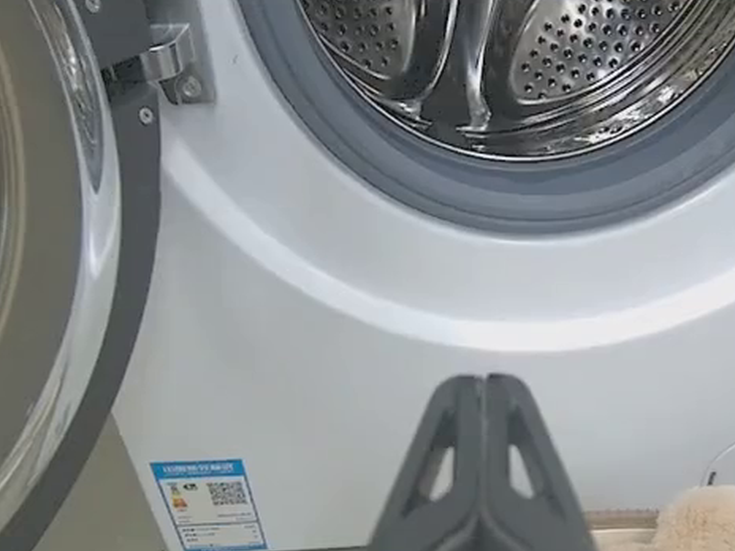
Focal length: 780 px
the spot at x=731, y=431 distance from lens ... 55 cm.
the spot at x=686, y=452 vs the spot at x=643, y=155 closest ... The spot at x=643, y=155.
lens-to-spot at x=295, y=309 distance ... 52 cm.
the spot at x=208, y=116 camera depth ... 47 cm.
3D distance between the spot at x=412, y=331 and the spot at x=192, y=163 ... 17 cm.
